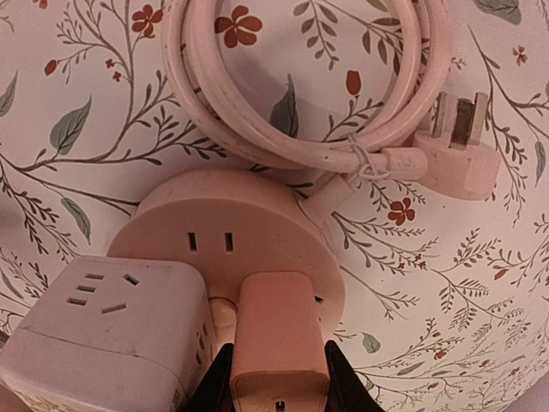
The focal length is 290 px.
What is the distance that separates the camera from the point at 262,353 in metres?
0.070

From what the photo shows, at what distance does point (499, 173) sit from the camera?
121 mm

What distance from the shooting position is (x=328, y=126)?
11.0 cm

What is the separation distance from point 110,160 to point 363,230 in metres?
0.117

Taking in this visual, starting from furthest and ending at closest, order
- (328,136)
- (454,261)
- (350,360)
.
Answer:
(350,360) → (454,261) → (328,136)

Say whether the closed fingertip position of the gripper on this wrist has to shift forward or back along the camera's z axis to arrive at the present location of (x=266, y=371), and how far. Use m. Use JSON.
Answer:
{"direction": "back", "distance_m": 0.028}

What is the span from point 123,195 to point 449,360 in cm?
25.8

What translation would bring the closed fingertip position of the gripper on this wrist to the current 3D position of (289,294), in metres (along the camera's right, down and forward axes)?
(0.003, -0.024, -0.003)

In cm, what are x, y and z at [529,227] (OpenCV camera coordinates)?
(16.1, 1.5, 13.6)

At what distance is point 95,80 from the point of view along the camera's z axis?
97 millimetres

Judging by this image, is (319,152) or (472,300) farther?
(472,300)

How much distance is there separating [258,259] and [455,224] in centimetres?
10.4

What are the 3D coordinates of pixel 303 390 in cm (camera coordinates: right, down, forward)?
(0.8, 5.1, 6.8)

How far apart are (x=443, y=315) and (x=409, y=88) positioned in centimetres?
14.5

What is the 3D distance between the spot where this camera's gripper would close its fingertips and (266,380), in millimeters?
29

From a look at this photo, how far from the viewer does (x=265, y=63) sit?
0.099 m

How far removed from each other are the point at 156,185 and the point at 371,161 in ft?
0.283

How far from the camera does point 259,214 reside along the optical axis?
0.091 m

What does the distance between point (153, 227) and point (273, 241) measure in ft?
0.132

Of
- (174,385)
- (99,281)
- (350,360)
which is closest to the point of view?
(174,385)

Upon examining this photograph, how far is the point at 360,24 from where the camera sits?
9.3 cm

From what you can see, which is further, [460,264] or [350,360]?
[350,360]

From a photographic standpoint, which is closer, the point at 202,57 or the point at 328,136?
the point at 202,57

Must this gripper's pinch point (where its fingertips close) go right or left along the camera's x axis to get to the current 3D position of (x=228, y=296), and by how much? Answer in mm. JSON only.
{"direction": "left", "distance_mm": 18}

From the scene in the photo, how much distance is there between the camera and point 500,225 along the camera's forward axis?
134mm

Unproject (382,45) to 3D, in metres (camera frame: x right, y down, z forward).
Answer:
(0.041, -0.061, 0.097)

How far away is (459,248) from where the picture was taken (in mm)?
138
